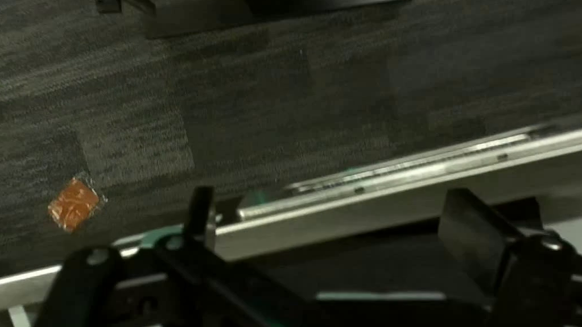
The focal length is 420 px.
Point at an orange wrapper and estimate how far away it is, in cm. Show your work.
Location: (74, 204)
Endpoints: (62, 189), (89, 218)
Span in pixels = sqrt((89 - 62)^2 + (218 - 189)^2) = 40 px
Physical span: about 12.7 cm
Depth = focal length * physical span / span in pixels = 420 * 12.7 / 40 = 133.3 cm
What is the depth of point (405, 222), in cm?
24.8
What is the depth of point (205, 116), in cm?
125.3
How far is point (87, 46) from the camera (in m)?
1.251
